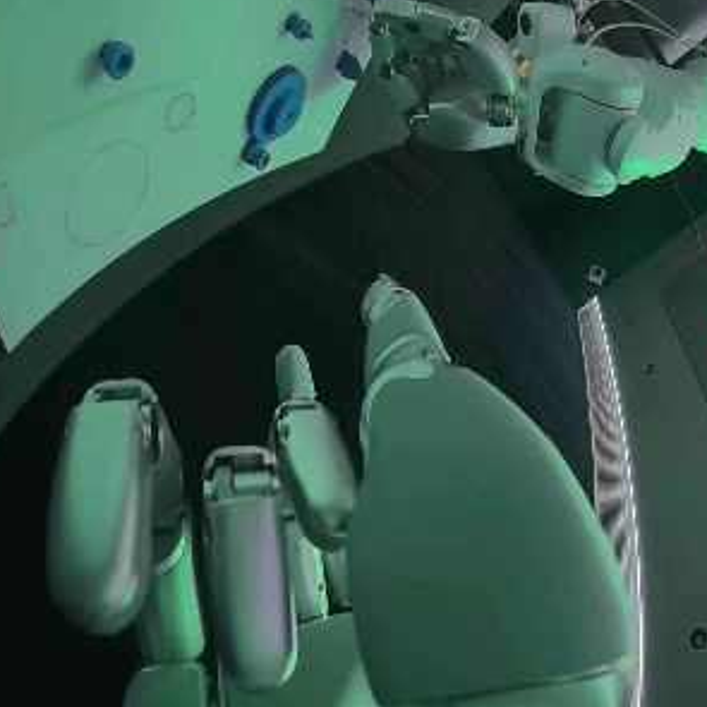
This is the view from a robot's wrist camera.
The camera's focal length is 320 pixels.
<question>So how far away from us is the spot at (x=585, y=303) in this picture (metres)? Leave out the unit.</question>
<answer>2.23</answer>
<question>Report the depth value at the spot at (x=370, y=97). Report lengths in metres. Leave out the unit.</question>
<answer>0.45</answer>
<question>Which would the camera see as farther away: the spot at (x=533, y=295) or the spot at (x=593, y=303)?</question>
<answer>spot at (x=593, y=303)</answer>
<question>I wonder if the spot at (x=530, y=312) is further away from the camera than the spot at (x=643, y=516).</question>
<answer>Yes.</answer>
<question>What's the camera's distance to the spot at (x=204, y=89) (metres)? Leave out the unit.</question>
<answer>0.19</answer>
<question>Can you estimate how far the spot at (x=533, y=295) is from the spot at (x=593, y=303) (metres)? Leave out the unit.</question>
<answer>0.96</answer>
